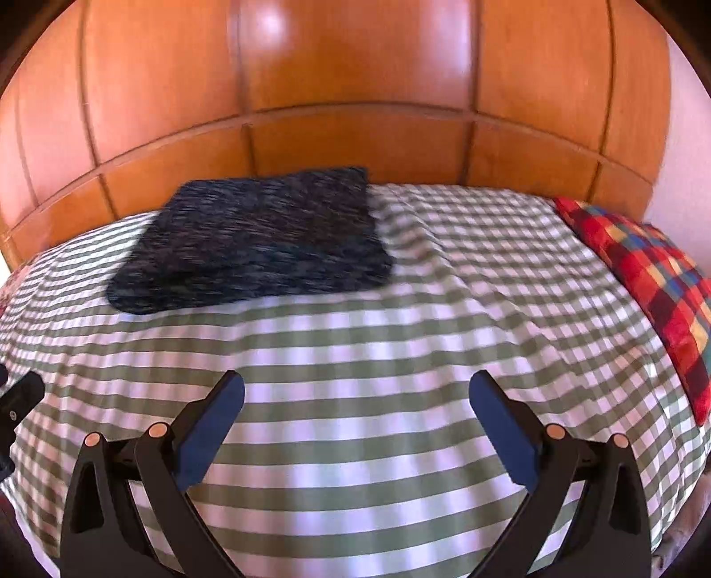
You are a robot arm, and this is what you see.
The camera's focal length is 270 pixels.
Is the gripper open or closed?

The gripper is open.

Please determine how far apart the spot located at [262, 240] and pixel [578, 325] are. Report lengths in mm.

315 mm

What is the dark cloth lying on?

On the striped sheet

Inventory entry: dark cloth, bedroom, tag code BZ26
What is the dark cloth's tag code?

Its tag code is BZ26.

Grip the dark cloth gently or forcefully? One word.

Gently

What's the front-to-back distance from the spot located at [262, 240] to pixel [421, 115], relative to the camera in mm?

166 mm

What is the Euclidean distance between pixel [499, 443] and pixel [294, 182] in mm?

333 mm

